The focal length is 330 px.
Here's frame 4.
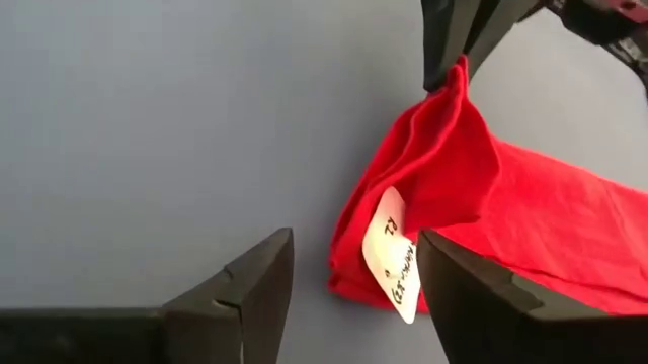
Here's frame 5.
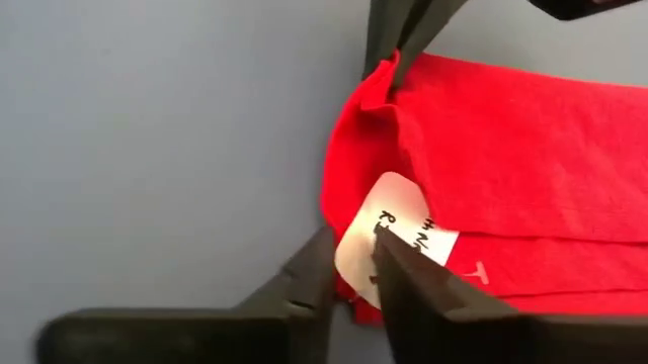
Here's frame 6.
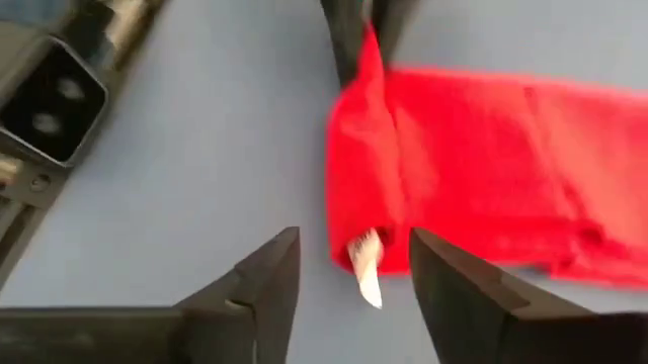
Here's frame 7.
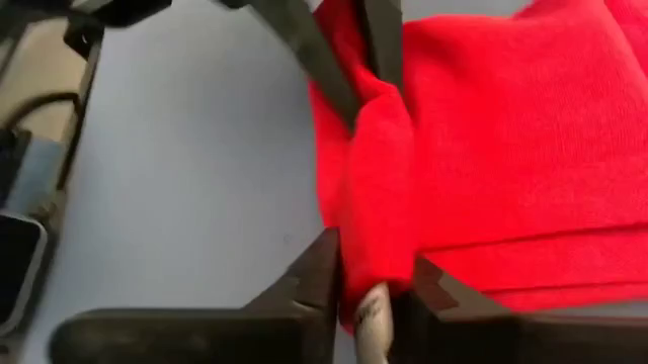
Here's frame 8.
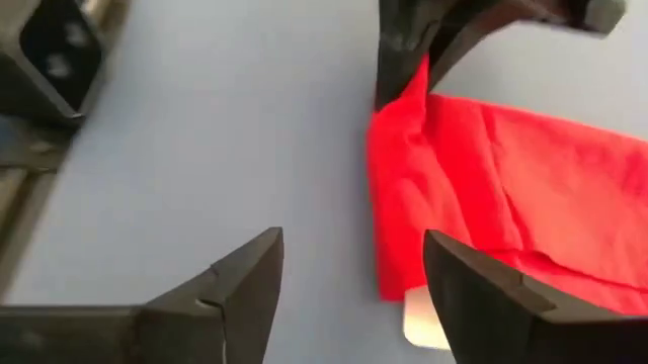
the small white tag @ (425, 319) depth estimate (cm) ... 15.0
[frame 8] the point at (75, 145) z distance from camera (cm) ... 14.8
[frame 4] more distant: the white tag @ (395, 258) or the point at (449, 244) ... white tag @ (395, 258)
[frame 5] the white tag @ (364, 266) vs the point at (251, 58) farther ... point at (251, 58)
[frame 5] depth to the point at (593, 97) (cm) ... 15.7
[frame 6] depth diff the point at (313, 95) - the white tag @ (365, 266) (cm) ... 4.8
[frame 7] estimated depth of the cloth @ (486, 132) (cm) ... 11.3
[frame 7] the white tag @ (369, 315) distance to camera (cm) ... 6.9
